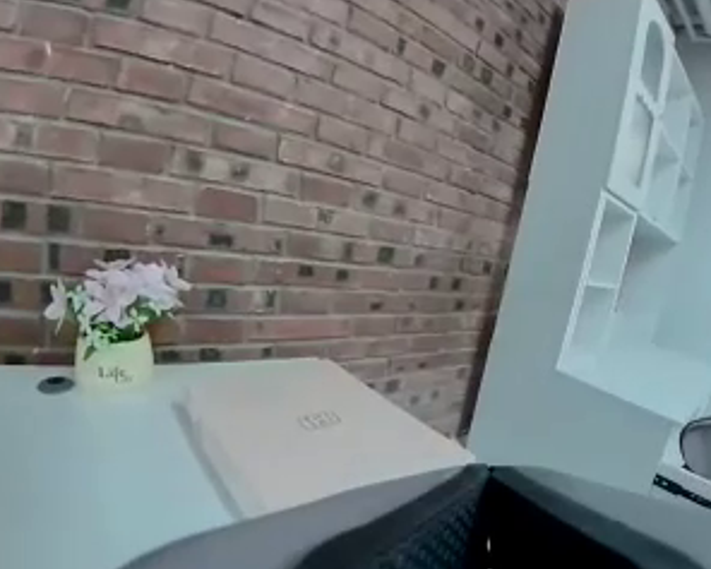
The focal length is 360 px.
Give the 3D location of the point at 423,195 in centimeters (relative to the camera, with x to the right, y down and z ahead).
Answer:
(15.9, -21.8, 86.1)

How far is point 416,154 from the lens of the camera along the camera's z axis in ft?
2.698

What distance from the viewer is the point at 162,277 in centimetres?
56.7

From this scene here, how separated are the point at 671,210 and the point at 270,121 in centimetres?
151.8

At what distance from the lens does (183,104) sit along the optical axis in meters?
0.585

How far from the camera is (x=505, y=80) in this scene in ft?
2.900

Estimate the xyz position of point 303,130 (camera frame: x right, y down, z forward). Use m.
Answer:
(-0.107, -0.290, 0.690)

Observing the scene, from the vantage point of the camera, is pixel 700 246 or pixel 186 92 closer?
pixel 186 92

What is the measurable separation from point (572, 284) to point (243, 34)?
90.1 cm

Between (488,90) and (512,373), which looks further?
(512,373)

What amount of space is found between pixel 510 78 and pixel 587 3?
364mm

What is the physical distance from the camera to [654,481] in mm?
598

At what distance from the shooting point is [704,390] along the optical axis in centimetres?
75.1

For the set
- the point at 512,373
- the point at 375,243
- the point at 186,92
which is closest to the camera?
the point at 186,92

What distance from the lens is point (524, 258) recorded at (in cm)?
94.4

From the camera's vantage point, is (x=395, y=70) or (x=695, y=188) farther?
(x=695, y=188)

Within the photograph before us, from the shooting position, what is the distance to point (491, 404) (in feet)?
3.368

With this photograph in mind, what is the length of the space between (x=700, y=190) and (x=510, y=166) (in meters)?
1.210

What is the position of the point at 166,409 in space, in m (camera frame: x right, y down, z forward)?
(-0.278, 0.173, 0.517)

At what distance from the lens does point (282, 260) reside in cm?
74.2

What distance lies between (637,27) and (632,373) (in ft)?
3.338

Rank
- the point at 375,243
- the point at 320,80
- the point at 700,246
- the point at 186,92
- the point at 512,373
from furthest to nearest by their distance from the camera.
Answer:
1. the point at 700,246
2. the point at 512,373
3. the point at 375,243
4. the point at 320,80
5. the point at 186,92

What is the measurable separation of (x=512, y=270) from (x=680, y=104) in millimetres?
1089
